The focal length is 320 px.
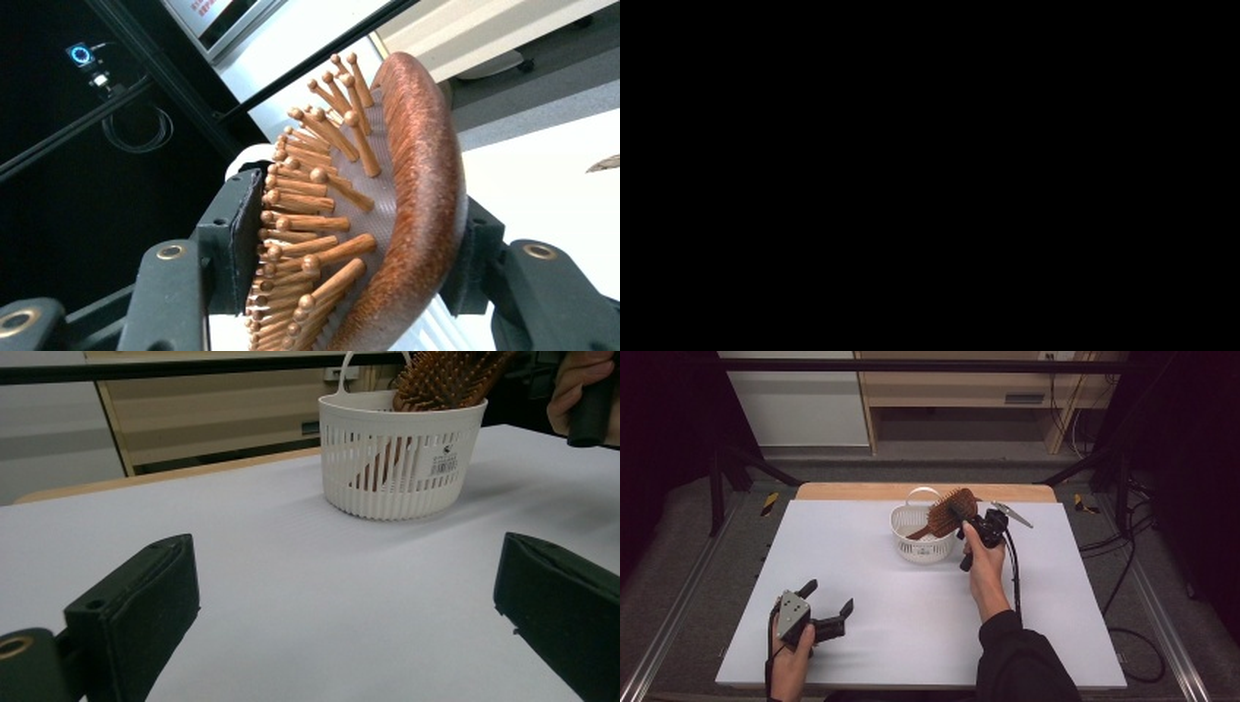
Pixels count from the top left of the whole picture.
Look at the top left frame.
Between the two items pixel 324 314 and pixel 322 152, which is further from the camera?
pixel 322 152

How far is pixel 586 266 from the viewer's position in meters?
0.174

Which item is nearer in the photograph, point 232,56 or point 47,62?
point 47,62

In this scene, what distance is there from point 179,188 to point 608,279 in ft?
4.707

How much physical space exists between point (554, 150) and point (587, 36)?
1624 mm

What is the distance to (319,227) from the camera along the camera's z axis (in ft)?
0.303

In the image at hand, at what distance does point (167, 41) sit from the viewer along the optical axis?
1332mm

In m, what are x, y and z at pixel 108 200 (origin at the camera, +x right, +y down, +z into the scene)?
(-0.768, 0.094, 1.210)

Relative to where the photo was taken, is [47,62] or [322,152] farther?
[47,62]

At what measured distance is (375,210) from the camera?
0.284ft

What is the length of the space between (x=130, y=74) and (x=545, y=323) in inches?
60.84

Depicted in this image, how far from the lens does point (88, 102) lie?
1.198m

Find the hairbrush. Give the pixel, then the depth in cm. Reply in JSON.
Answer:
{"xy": [417, 182], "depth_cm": 6.2}

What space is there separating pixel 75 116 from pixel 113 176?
25.2 centimetres

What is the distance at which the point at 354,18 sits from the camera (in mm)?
1180

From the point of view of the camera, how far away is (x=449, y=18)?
42.94 inches

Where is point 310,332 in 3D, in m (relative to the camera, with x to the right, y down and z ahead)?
(0.000, 0.041, 0.082)

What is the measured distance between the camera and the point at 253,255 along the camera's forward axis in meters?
0.088
